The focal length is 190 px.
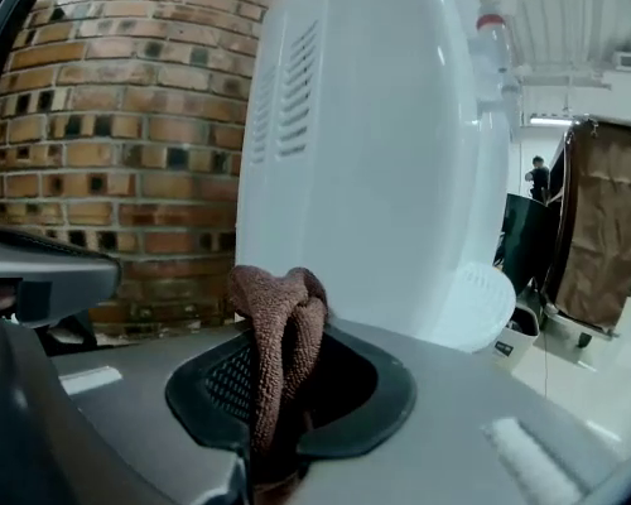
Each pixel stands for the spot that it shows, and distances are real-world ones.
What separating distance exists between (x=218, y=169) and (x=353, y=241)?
1.264 feet

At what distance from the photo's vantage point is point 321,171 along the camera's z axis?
10.5 centimetres

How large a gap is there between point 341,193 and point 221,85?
43.1cm

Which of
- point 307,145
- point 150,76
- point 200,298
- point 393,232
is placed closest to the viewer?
point 393,232

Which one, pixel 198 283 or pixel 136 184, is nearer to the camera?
pixel 136 184

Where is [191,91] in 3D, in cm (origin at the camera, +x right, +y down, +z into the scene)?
(-25.0, -32.5, 25.5)

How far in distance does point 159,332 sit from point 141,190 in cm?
35.3

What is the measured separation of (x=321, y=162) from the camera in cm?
10.4

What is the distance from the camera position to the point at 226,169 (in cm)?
36.1

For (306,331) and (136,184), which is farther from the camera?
(136,184)

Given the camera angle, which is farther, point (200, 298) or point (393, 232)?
point (200, 298)

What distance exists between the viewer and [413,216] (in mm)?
65

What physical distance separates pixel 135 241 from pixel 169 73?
1.196ft

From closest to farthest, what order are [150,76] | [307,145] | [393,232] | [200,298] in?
[393,232]
[307,145]
[150,76]
[200,298]

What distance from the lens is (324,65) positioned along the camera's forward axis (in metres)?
0.087

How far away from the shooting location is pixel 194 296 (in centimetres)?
41.2

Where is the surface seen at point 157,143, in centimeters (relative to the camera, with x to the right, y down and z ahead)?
(-31.1, -20.8, 26.0)

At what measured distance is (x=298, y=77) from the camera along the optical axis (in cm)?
11.4

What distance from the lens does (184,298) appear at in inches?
15.71

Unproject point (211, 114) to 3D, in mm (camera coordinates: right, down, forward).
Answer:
(-215, -286, 298)

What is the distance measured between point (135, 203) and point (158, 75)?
276 mm

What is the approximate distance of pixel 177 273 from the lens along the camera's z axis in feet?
1.218

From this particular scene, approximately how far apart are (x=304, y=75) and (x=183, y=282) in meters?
0.460
